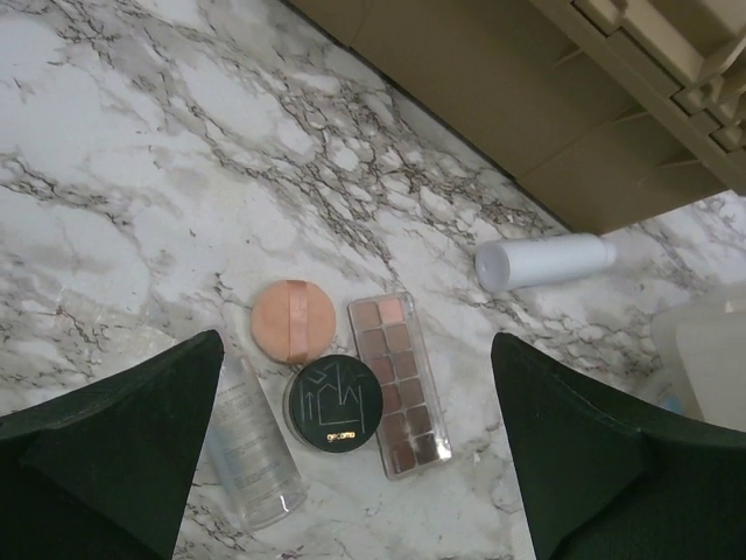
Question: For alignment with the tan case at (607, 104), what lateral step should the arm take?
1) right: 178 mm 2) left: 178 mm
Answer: 1)

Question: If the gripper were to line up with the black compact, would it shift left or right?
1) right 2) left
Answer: 2)

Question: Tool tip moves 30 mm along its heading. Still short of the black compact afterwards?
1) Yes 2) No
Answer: 1)

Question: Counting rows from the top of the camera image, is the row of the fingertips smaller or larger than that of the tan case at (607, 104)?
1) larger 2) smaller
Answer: 1)

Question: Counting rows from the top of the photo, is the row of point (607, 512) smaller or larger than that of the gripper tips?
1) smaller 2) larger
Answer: 2)

